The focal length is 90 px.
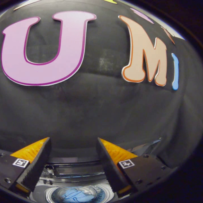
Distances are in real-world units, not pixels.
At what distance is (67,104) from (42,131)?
0.547 feet

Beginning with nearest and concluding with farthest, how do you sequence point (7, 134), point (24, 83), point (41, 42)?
point (41, 42) < point (24, 83) < point (7, 134)

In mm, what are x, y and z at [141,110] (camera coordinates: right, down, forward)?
(176, 41, 375)

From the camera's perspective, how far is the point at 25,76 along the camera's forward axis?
186 mm

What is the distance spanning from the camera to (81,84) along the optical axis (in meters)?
0.25

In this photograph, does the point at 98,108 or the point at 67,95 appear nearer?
the point at 67,95

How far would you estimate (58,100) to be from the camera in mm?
250

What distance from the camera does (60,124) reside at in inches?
11.23

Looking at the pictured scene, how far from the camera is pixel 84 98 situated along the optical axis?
270 millimetres

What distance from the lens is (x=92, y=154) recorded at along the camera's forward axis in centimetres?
40.7

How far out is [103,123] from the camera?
33.4 cm

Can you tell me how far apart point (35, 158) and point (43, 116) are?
0.23 metres

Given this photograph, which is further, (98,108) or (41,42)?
(98,108)

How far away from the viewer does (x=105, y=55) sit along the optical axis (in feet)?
0.74

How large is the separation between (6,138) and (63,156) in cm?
33.1

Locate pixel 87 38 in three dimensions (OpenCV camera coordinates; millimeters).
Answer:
(-23, -194, 188)

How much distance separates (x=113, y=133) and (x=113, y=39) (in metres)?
0.39

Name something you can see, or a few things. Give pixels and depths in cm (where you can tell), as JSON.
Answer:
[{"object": "black cloth wall", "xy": [75, 113], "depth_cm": 28.3}, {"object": "blue garment", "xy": [75, 195]}, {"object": "washing machine", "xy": [75, 172]}]
